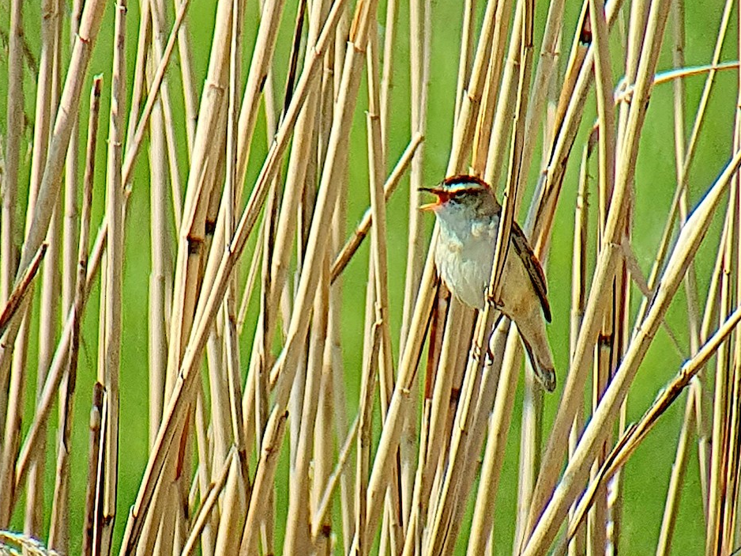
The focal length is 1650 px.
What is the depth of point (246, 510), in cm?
70.1
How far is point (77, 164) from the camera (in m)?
0.73
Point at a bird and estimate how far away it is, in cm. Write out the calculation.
Location: (476, 258)
Opposite edges: (442, 182), (554, 387)
Apparent size = sqrt((554 - 442)^2 + (387 - 182)^2) = 234 px
Real size ≈ 11.5 cm
Depth = focal length * real size / apparent size = 1650 * 11.5 / 234 = 81.1 cm
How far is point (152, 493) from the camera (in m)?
0.68
